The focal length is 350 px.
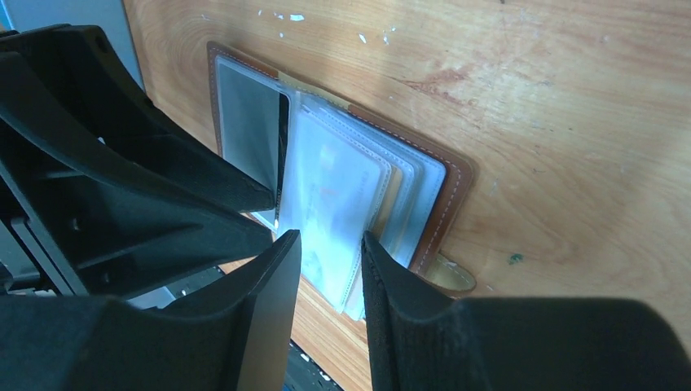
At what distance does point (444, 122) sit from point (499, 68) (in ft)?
0.081

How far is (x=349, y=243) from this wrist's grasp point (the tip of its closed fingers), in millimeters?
14

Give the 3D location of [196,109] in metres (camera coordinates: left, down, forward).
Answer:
(0.101, -0.058, 0.241)

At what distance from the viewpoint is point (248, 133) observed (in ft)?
0.642

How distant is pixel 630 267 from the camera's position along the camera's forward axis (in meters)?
0.099

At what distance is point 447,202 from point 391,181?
2.2 centimetres

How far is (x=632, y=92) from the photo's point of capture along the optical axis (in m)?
0.087

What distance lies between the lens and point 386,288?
85 mm

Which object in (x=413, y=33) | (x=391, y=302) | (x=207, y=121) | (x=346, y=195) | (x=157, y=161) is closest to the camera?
(x=391, y=302)

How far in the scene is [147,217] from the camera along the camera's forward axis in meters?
0.148

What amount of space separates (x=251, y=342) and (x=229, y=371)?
0.011 metres

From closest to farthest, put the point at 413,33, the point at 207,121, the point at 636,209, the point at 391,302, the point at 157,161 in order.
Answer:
the point at 391,302 < the point at 636,209 < the point at 413,33 < the point at 157,161 < the point at 207,121

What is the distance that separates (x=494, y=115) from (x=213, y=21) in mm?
164

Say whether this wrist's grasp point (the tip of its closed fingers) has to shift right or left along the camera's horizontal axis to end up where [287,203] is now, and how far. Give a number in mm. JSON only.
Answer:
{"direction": "left", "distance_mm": 23}

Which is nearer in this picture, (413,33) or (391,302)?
(391,302)

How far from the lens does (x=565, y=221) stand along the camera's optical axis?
0.349 feet

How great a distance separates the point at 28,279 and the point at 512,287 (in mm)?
188

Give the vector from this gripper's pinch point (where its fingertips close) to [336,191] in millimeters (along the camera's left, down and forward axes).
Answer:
(-3, -21, 5)

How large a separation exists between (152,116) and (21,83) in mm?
60

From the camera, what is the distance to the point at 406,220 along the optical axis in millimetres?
140

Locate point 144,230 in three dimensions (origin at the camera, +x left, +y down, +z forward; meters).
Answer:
(0.086, 0.016, 0.151)

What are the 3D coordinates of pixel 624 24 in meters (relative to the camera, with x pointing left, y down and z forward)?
(-0.068, -0.041, 0.084)

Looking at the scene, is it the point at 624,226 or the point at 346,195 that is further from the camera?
the point at 346,195

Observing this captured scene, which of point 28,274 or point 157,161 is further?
point 157,161

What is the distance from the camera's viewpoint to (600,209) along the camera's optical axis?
0.326ft

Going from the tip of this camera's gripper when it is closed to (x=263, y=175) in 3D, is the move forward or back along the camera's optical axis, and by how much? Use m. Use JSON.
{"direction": "forward", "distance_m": 0.050}

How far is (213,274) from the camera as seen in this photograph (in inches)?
12.64
